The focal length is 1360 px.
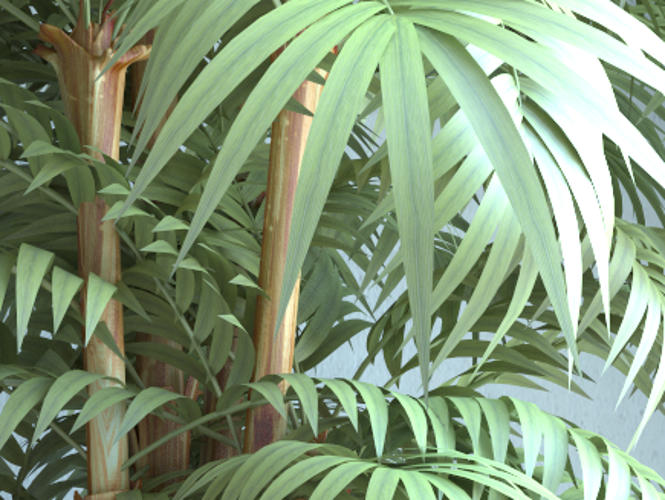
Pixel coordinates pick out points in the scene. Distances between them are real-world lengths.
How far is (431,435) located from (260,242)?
162 millimetres

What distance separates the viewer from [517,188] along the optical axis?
31 cm

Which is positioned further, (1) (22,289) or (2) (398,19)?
(1) (22,289)

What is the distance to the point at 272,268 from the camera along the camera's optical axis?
2.46 feet

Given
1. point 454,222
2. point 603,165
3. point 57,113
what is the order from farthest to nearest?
point 454,222 > point 57,113 > point 603,165

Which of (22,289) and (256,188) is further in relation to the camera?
(256,188)

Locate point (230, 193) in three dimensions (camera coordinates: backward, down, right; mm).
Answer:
(-829, -34, -63)

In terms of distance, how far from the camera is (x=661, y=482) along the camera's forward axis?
2.21ft

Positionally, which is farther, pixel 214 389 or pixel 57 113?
pixel 214 389

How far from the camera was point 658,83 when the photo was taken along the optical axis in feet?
1.07

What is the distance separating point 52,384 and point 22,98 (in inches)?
5.9

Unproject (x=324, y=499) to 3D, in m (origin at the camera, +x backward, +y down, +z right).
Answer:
(-0.53, 0.10, 0.00)

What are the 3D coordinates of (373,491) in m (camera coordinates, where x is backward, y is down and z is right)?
(-0.53, 0.10, 0.02)

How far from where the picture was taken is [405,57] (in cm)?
34

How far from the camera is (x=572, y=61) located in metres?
0.52

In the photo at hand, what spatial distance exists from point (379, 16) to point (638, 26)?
68mm

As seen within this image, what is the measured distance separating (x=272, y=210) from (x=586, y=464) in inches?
8.8

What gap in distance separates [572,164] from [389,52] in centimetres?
17

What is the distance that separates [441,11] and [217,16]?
0.20 ft

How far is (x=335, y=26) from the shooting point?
0.36 m

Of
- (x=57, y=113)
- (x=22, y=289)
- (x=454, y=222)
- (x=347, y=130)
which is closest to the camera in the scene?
(x=347, y=130)

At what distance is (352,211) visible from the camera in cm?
87

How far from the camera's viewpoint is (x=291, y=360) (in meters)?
0.76
